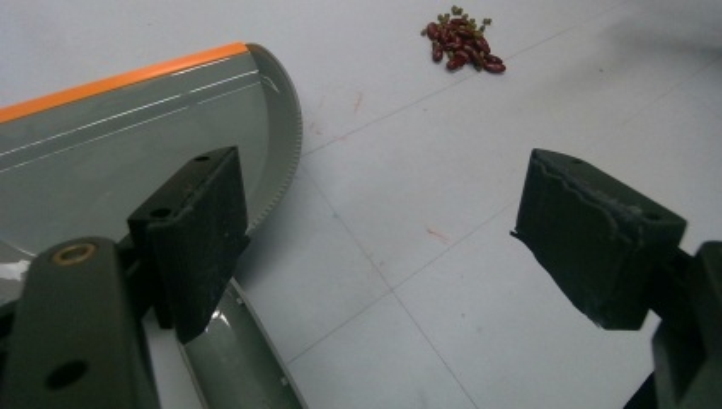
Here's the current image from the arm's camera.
From the camera's point of view, is the point at <622, 384> or the point at <189, 300> farther away?
The point at <622, 384>
What's the as-the-crow-flies distance from the point at <189, 300> to the point at <392, 31>? No need to be exact.
Roughly 26 centimeters
Give me the depth of the point at <166, 169>. No need to be exact.
Roughly 20 centimeters
What's the range from the camera to the point at <271, 259>? No need to be exact.
Roughly 19 centimeters
Which has the larger distance to the camera, the point at <392, 31> or the point at <276, 263>?
The point at <392, 31>
What distance separates the point at <166, 169> from the point at <559, 106>? No need to be exact.
Roughly 27 centimeters
Less than 60 centimeters between the lens and the point at <559, 106>?
Yep
